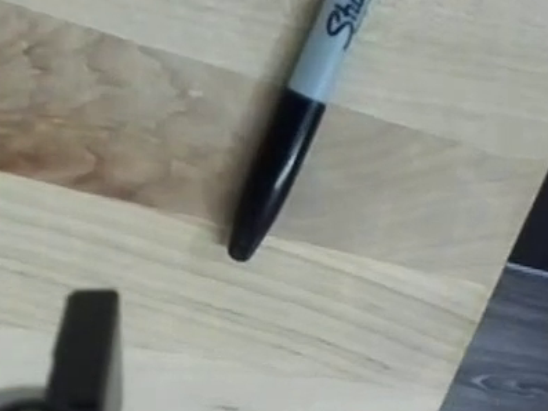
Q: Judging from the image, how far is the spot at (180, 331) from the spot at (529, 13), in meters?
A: about 0.142 m
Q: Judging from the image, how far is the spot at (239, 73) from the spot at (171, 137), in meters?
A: about 0.026 m
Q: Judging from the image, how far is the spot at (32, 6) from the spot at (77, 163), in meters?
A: about 0.044 m
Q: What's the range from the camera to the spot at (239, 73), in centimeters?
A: about 27.9 cm
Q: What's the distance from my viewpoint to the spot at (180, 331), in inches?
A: about 11.8 in
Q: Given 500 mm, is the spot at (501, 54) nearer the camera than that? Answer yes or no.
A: yes
